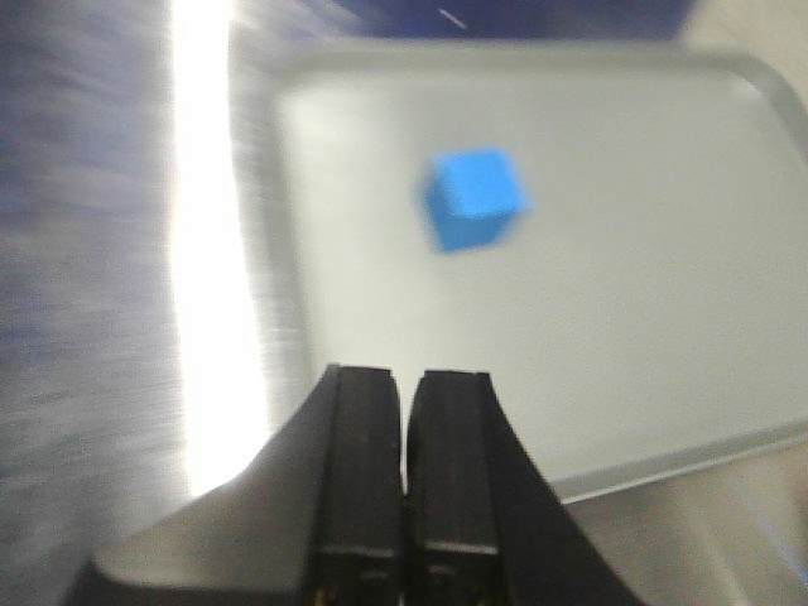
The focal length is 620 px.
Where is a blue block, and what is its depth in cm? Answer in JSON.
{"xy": [475, 196], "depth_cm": 27.6}
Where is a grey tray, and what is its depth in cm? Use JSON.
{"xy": [635, 321], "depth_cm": 30.9}
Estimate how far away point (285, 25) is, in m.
0.360
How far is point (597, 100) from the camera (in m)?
0.385
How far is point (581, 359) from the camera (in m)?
0.292
